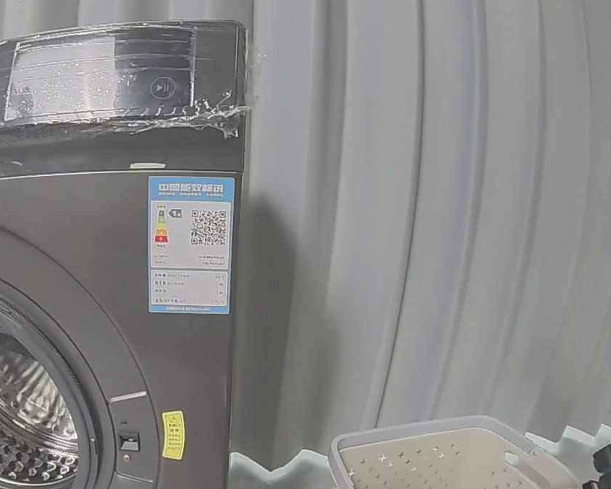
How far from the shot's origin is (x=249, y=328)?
2.976 feet

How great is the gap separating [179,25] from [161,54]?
3.1cm

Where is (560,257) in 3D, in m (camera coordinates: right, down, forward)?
(0.772, 0.005, 1.064)

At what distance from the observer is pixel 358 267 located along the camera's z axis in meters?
0.960

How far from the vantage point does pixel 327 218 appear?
93.2 cm

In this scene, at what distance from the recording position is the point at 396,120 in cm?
90.8

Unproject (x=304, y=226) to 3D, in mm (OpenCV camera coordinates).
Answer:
(-1, -40, 857)

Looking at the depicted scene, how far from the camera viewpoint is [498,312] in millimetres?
1026

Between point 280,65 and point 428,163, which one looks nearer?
point 280,65

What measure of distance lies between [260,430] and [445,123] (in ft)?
3.048

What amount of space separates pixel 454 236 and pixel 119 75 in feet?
2.885

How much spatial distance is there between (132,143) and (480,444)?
781mm

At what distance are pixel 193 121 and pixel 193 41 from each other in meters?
0.070

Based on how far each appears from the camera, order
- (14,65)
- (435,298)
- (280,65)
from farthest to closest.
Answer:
(435,298) → (280,65) → (14,65)

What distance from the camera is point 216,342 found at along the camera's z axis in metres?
0.306

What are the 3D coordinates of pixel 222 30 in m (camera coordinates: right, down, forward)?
(-0.059, -0.175, 0.288)

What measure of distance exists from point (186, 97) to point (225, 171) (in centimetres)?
6.4

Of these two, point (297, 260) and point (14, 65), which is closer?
point (14, 65)

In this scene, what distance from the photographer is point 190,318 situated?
11.78 inches

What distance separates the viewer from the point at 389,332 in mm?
940

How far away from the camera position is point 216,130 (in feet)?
0.944

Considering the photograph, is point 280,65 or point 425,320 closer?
point 280,65

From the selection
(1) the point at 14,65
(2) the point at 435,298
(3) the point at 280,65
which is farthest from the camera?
(2) the point at 435,298
